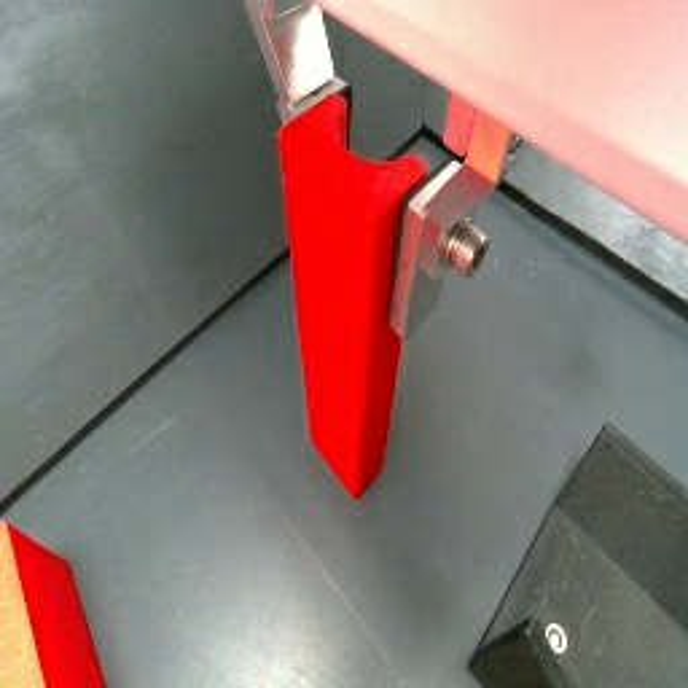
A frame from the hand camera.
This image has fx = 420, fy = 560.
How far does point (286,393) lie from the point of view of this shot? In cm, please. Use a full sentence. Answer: The camera sees point (286,393) at a depth of 25.6cm.
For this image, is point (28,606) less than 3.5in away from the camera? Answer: No.
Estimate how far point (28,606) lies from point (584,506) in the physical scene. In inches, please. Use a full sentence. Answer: From point (584,506) to point (28,606) it is 9.7in.
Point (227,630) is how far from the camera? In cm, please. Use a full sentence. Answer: Seen from the camera, point (227,630) lies at a depth of 19.9cm.
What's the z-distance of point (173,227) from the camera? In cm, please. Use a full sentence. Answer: The camera sees point (173,227) at a depth of 25.9cm.
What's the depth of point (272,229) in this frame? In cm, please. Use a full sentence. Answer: Relative to the camera, point (272,229) sits at a depth of 29.3cm.
